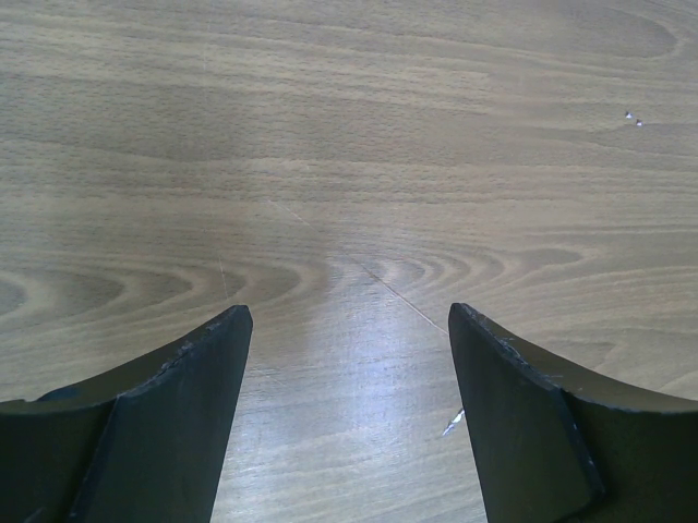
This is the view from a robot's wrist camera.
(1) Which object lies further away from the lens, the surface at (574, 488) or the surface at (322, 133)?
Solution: The surface at (322, 133)
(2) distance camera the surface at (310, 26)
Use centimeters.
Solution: 20.5 cm
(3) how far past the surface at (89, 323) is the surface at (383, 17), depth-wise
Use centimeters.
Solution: 3.9 cm
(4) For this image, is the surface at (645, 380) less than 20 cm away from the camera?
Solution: No
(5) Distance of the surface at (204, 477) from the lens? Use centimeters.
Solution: 10.5 cm
